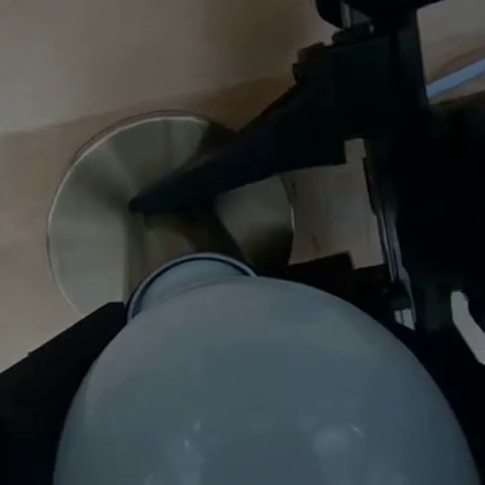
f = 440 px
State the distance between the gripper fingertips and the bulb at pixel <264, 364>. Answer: 52 millimetres
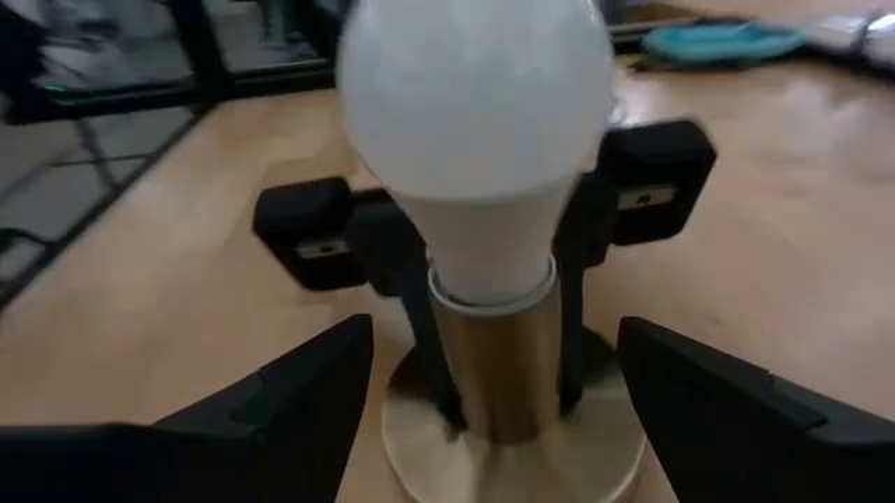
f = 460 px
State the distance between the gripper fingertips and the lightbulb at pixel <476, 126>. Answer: 49 millimetres
